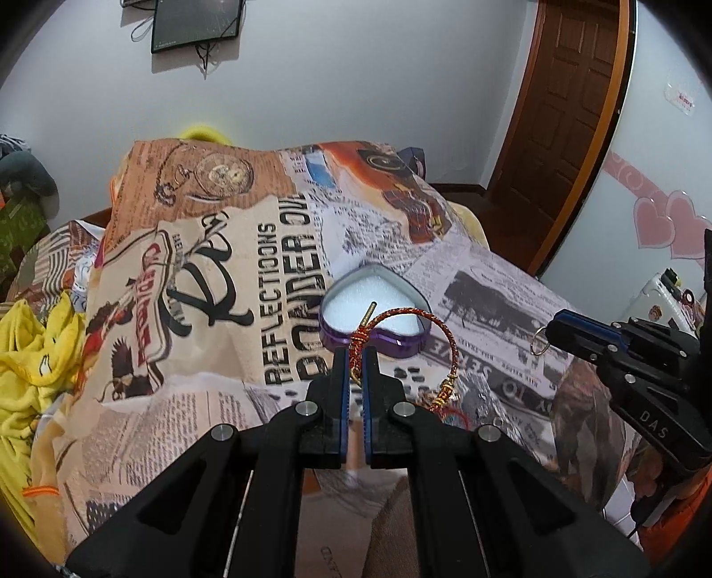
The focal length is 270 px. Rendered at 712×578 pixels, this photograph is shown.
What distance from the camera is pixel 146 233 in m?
0.363

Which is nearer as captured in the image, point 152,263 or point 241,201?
point 152,263

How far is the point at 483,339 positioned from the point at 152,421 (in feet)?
0.986

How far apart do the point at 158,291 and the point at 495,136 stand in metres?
2.361

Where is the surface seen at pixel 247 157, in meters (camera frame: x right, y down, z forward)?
(-0.274, -0.323, 0.589)

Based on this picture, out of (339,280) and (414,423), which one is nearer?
(414,423)

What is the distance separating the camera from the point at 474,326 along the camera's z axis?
0.272 meters

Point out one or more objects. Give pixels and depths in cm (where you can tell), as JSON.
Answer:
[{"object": "wooden door", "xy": [574, 111]}, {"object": "newspaper-print bedspread", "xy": [223, 276], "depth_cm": 26.9}, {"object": "purple heart-shaped tin", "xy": [378, 338], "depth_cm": 23.0}]

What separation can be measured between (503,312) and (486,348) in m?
0.066

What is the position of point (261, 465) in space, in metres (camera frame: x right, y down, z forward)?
(-0.023, 0.044, 0.054)

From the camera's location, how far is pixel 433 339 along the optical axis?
0.261 meters

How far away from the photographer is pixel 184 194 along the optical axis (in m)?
0.412

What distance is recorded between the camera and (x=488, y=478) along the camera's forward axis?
0.163 ft

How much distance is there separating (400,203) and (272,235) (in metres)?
0.295

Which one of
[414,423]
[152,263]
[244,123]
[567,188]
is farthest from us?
[567,188]

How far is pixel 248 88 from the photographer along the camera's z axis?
3.146 ft

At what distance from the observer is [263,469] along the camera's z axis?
5.2 cm

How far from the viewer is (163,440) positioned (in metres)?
0.122
